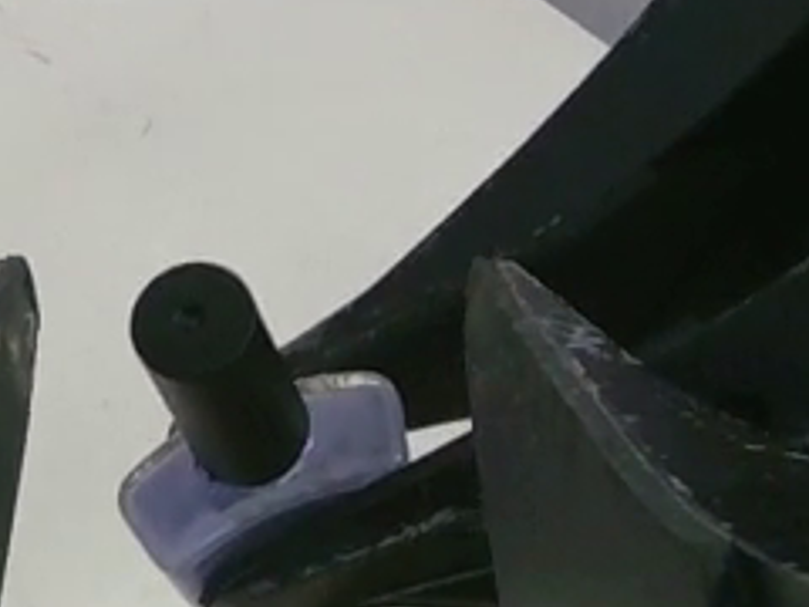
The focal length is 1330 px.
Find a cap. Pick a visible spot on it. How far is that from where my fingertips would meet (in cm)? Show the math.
Where the fingertips would meet: at (247, 288), depth ≈ 14.9 cm
Cap: at (217, 372), depth ≈ 15.0 cm
Ahead = object depth − fingertip depth = 15.0 − 14.9 = 0.1 cm
Right of the fingertips ≈ -0.3 cm
Down from the fingertips ≈ 1.0 cm
Total distance = √(ahead² + right² + down²) = √(0.1² + (-0.3)² + 1.0²) = 1.0 cm
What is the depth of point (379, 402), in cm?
18.3
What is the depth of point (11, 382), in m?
0.138
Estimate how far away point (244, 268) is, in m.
0.643
